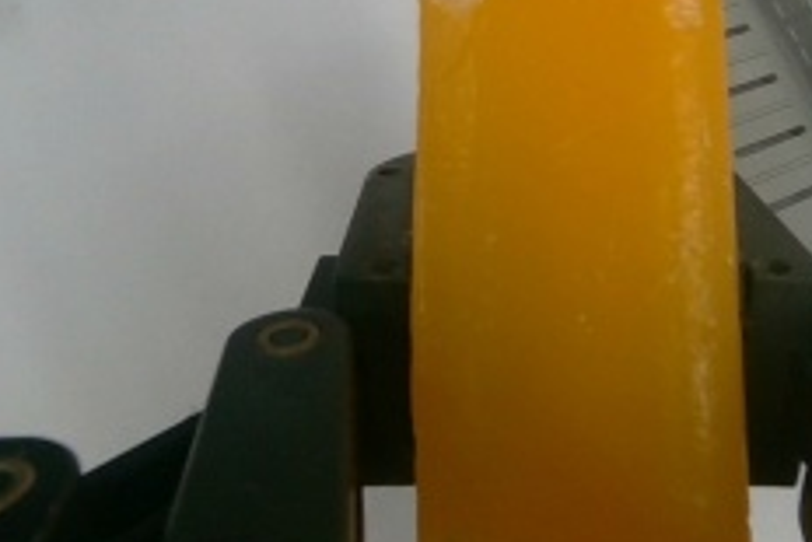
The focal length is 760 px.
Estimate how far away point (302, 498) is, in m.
0.053
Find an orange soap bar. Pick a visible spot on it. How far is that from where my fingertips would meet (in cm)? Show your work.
Where the fingertips would meet: pixel (541, 215), depth ≈ 11.2 cm
Orange soap bar: pixel (579, 295), depth ≈ 6.9 cm
Ahead = object depth - fingertip depth = 6.9 - 11.2 = -4.3 cm
Right of the fingertips ≈ 0.0 cm
Down from the fingertips ≈ 0.5 cm
Distance = √(ahead² + right² + down²) = √((-4.3)² + 0.0² + 0.5²) = 4.3 cm
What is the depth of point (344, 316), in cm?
8.0
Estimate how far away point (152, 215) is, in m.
0.233
